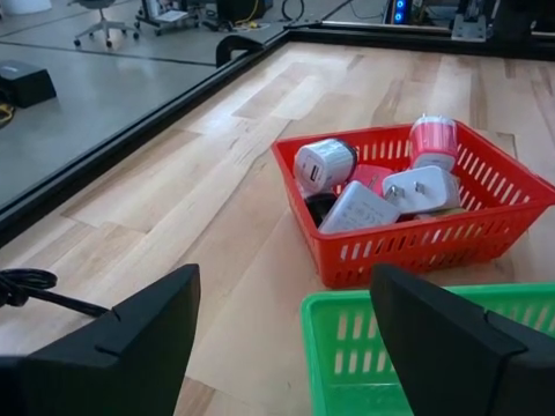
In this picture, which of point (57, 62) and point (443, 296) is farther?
point (57, 62)

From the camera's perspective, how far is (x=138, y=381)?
0.062 metres

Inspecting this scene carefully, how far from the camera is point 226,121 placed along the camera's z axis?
0.441 m

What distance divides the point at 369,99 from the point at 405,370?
0.446 m

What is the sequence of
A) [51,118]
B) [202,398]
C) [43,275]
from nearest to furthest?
[202,398], [43,275], [51,118]

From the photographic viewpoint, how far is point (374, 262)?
227 millimetres

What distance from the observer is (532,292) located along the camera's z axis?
17.2 cm

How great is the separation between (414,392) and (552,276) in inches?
8.73

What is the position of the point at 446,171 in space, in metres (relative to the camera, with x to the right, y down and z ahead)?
(0.111, -0.024, 0.254)

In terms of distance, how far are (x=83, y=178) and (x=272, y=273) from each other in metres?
0.206

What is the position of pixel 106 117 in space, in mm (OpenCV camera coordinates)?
(-1103, -587, 2351)

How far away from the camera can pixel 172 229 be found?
29.0 centimetres

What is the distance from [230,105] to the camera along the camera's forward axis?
1.567 ft

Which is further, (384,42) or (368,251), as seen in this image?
(384,42)

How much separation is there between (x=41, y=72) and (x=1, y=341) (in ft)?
9.924

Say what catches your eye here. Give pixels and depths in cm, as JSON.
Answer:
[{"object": "red bin", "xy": [424, 225], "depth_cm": 21.2}]

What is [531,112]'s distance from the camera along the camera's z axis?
0.453 m

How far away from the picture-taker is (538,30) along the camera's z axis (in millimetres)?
646
